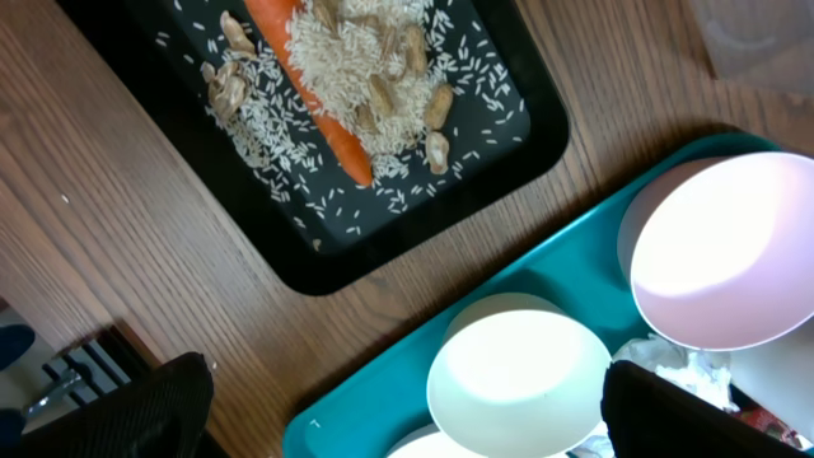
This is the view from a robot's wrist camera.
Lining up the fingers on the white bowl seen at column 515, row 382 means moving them 8cm to the right and 17cm down.
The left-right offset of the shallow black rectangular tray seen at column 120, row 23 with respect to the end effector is 16cm to the left.
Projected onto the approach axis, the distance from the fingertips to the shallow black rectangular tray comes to 19cm.
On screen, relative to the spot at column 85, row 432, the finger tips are higher.
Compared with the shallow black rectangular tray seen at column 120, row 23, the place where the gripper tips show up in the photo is lower.
